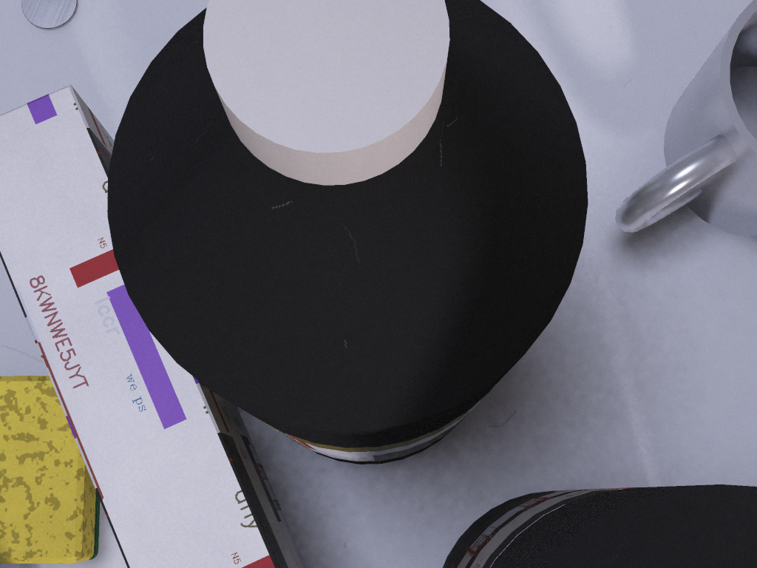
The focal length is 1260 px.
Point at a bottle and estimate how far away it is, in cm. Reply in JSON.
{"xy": [348, 212], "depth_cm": 17.7}
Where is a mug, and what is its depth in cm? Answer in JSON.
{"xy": [721, 140], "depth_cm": 39.9}
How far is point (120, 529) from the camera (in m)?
0.358
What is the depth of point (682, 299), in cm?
46.2
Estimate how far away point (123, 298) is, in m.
0.369
